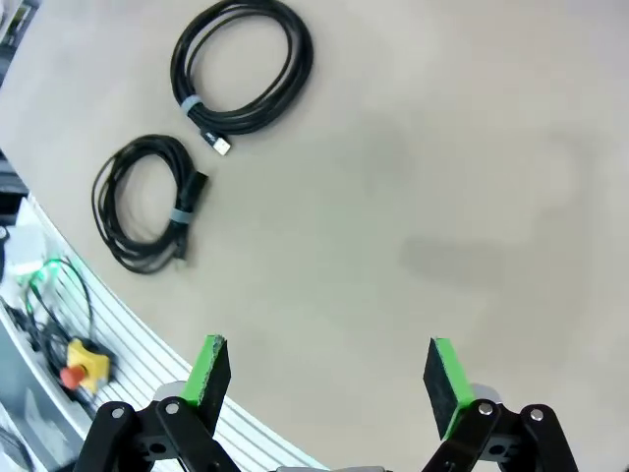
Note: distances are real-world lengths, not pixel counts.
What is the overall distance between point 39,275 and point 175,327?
0.50 metres

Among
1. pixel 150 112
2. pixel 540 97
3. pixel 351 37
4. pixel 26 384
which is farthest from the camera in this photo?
pixel 26 384

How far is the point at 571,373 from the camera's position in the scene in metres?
0.24

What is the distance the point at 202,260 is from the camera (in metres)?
0.33

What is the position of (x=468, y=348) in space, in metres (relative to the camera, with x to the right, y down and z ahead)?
(0.125, 0.086, 0.268)

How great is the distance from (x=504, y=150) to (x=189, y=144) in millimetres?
292

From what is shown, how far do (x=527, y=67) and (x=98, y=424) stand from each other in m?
0.35

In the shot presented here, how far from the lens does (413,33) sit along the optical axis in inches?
10.56

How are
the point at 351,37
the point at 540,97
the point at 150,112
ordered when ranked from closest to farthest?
1. the point at 540,97
2. the point at 351,37
3. the point at 150,112

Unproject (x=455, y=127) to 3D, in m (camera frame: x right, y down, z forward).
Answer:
(0.113, -0.094, 0.264)

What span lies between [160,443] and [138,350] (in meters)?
0.55

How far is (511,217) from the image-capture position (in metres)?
0.26

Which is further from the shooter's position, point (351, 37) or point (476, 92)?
point (351, 37)

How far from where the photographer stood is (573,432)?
0.779 ft

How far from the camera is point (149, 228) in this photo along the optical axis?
353mm

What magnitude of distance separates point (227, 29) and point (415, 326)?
34.2cm

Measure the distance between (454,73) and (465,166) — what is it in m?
0.08

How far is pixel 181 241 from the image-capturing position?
328mm

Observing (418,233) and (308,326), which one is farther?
(308,326)

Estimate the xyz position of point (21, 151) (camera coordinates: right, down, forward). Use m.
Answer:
(-0.505, -0.157, 0.445)

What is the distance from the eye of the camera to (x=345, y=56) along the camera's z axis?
0.940 ft

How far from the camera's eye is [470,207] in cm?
26.4

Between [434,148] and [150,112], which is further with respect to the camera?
[150,112]
